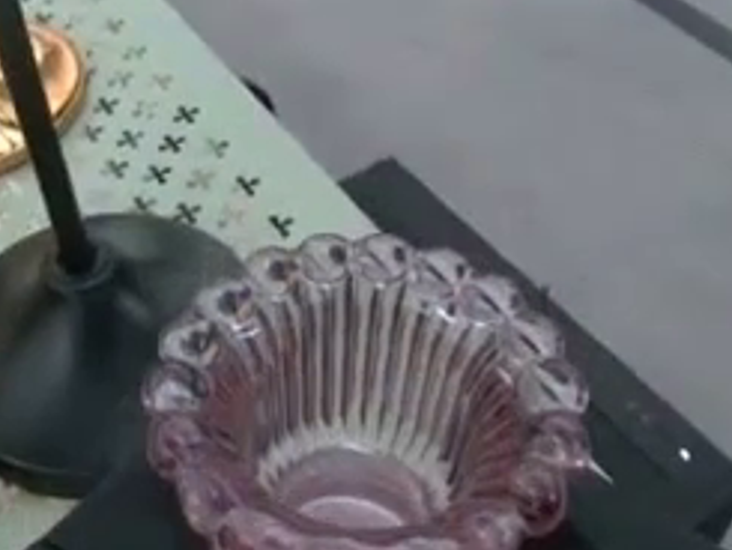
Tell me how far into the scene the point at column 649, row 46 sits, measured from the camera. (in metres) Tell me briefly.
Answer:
Looks like 1.70 metres.
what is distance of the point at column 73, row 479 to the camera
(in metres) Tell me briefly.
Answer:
About 0.17 metres.
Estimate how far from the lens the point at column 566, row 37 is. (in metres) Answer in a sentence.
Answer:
The depth is 1.72 metres.
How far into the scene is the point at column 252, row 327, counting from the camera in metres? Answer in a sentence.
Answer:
That's 0.10 metres.
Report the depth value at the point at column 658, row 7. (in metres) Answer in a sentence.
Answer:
It's about 1.77 metres away.
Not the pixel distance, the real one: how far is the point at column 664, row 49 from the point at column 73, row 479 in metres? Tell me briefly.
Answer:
Straight line: 1.67 metres.
